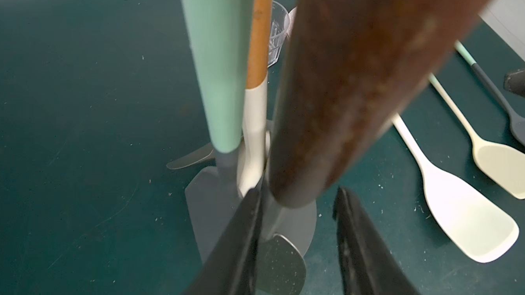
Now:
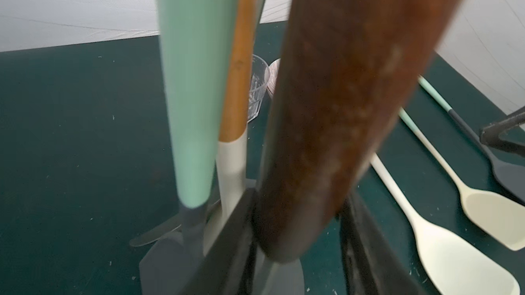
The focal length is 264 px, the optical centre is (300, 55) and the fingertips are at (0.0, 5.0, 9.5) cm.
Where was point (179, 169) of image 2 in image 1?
[209, 117]
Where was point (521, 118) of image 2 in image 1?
out of view
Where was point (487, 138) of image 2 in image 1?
[512, 84]
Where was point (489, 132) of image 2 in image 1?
[516, 78]
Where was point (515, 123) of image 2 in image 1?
out of view
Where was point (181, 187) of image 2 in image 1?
[212, 132]
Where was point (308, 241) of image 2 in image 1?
[314, 195]
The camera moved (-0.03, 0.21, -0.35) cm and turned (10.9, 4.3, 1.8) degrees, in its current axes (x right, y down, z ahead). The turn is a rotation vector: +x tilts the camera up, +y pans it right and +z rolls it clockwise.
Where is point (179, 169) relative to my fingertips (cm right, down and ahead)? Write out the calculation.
Same point in image 1: (209, 117)
Lens distortion: small
Without the rotation = (209, 117) rotated by (-10.9, -4.3, -1.8) degrees = (182, 180)
Parallax in y = 180 − 169 = 11 px
Pixels from centre = 180 − 55 = 125 px
Depth = (focal length × move down − pixels from centre × move ahead) / parallax = (264 × 0.21 − 125 × (-0.35)) / 11 = (55.44 − (-43.75)) / 11 = 99.19 / 11 = 9.0 cm
Right of the camera ≈ -4.1 cm
Down from the camera ≈ 3.7 cm
From the fingertips = (right, down, depth) − fingertips = (-4.1, 3.7, 9.0) − (0.0, 5.0, 9.5) = (-4.1, -1.3, -0.5) cm
Between the fingers? maybe
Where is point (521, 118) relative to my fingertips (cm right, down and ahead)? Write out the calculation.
Same point in image 1: out of view, so can't triangulate
Depth ≈ 24.6 cm
Right of the camera ≈ 20.8 cm
Down from the camera ≈ 5.5 cm
From the fingertips = (right, down, depth) − fingertips = (20.8, 5.5, 24.6) − (0.0, 5.0, 9.5) = (20.8, 0.5, 15.1) cm
Between the fingers? no
